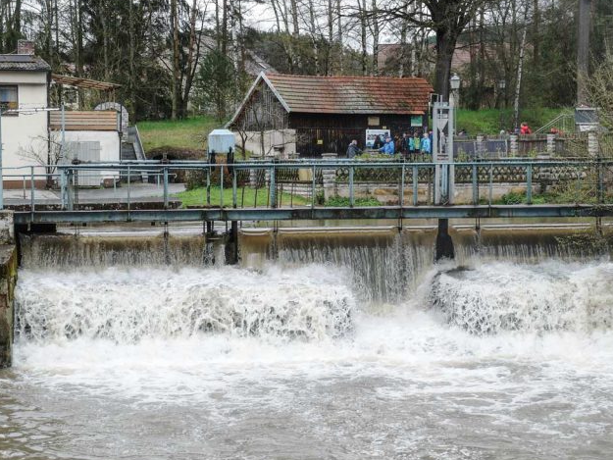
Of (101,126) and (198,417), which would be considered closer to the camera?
(198,417)

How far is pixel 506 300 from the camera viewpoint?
19.9 metres

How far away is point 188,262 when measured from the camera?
21.4 meters

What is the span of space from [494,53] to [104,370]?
4647 cm

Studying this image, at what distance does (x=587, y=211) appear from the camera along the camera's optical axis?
20940 mm

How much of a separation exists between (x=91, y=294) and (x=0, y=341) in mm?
2313

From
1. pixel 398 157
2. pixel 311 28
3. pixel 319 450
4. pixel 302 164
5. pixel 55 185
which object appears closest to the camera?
pixel 319 450

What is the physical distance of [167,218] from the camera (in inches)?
792

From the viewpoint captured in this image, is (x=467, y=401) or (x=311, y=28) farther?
(x=311, y=28)

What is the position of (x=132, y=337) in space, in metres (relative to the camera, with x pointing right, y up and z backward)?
(-3.54, -2.20, -19.06)

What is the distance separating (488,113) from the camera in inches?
2102

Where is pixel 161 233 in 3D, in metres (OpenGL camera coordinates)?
(-3.39, -0.09, -21.77)

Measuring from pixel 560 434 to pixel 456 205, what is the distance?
818 centimetres

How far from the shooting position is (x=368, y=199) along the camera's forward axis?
2526cm

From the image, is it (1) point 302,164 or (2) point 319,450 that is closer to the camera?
(2) point 319,450

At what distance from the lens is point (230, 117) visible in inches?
1911

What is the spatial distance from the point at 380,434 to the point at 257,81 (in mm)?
26534

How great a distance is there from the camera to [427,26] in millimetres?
31149

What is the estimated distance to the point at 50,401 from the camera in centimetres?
1553

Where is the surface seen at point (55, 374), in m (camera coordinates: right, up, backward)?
(-4.68, -2.69, -17.42)

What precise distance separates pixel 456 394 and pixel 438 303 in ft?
15.7

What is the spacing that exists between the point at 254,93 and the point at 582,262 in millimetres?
20642

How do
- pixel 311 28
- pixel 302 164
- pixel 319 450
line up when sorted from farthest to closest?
pixel 311 28, pixel 302 164, pixel 319 450
